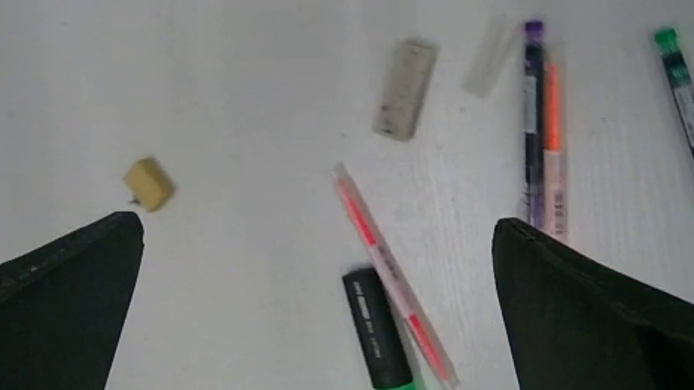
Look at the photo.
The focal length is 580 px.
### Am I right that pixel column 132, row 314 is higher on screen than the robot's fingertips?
no

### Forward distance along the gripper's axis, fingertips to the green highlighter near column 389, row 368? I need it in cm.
4.6 cm

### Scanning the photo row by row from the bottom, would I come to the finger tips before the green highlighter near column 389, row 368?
no

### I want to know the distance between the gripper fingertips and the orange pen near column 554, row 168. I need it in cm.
19.9 cm

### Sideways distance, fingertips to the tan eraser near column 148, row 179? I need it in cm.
left by 12.7 cm

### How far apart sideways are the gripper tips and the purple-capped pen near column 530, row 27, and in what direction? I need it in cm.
right by 10.6 cm

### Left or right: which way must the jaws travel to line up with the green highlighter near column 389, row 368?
right

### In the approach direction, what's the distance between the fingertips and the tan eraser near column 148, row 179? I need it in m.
0.168 m

